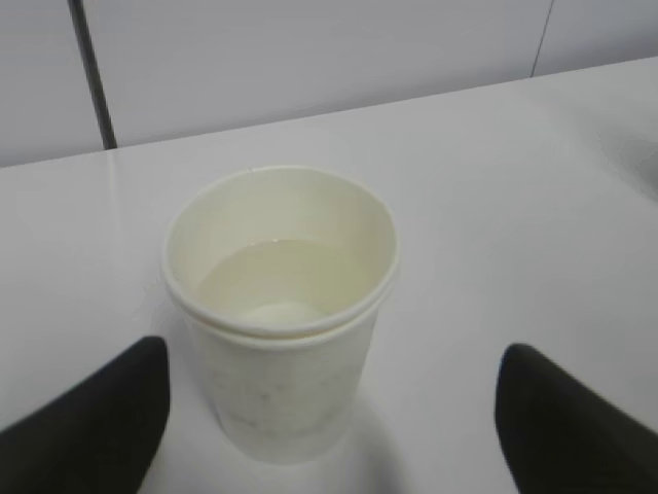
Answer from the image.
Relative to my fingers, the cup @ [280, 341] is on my left.
